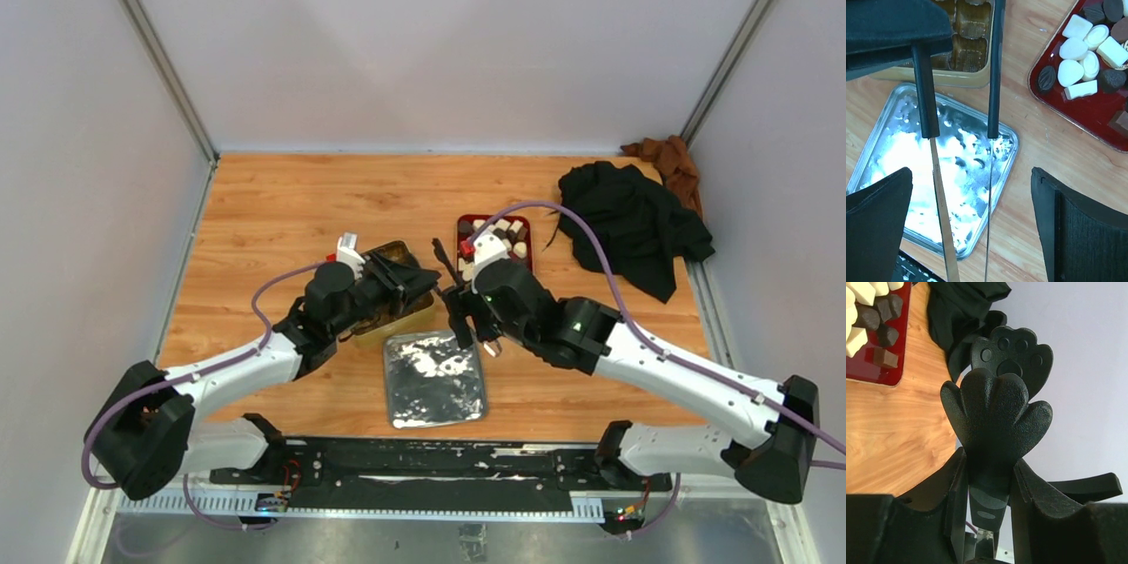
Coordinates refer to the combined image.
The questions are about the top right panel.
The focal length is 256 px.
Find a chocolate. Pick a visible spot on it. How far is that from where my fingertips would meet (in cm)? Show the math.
Where the fingertips would meet: pixel (970, 174), depth ≈ 14.9 cm
Chocolate: pixel (1111, 53), depth ≈ 31.4 cm
Ahead = object depth − fingertip depth = 31.4 − 14.9 = 16.5 cm
Right of the fingertips ≈ 16.8 cm
Down from the fingertips ≈ -12.9 cm
Total distance = √(ahead² + right² + down²) = √(16.5² + 16.8² + (-12.9)²) = 26.8 cm
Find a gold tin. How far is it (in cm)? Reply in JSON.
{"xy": [963, 79], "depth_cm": 30.0}
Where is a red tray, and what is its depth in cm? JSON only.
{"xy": [1095, 115], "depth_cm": 32.9}
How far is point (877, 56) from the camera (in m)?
0.149
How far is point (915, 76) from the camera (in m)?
0.132
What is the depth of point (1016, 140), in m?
0.330
